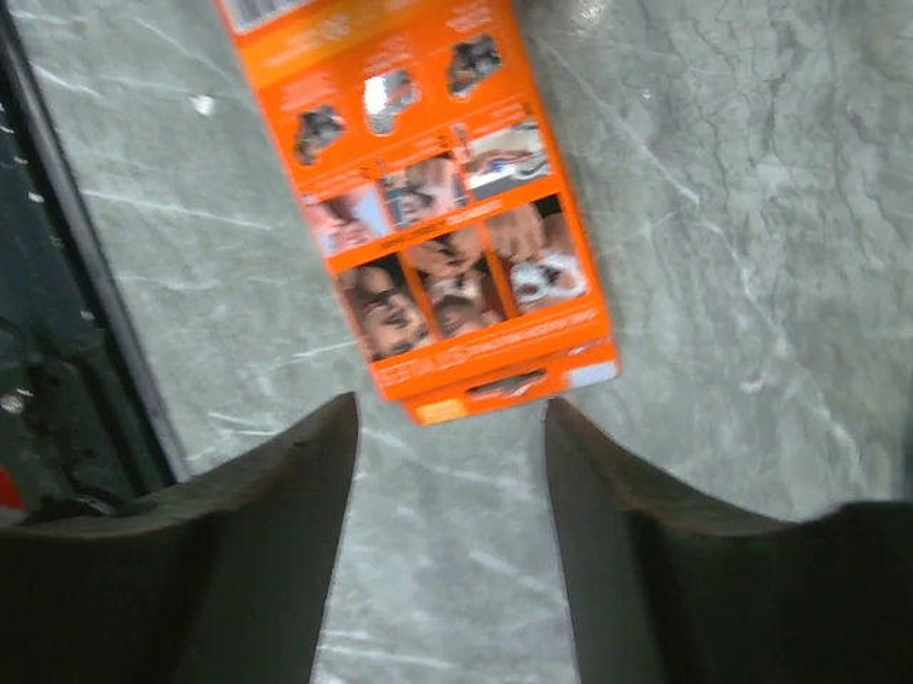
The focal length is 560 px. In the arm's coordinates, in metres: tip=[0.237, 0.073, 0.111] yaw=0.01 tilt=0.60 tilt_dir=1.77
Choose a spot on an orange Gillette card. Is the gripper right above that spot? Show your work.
Orange Gillette card: pixel (404, 110)
Where the gripper would land: (480, 329)
Error right in the picture ≈ -0.028 m
Error up in the picture ≈ 0.081 m
Picture right, in the arm's axes = (cos(yaw), sin(yaw)) = (cos(0.01), sin(0.01)) = (1.000, 0.010)
Picture up, in the arm's axes = (-sin(yaw), cos(yaw)) = (-0.010, 1.000)
Move = error right × picture right + error up × picture up = -0.028 × (1.000, 0.010) + 0.081 × (-0.010, 1.000) = (-0.029, 0.081) m
New position = tip + move = (0.237, 0.073) + (-0.029, 0.081) = (0.208, 0.154) m
Length of the move = √((-0.029)² + 0.081²) = 0.086 m
Lined up (within 0.02 m)? 0.086 ≥ 0.02, so no
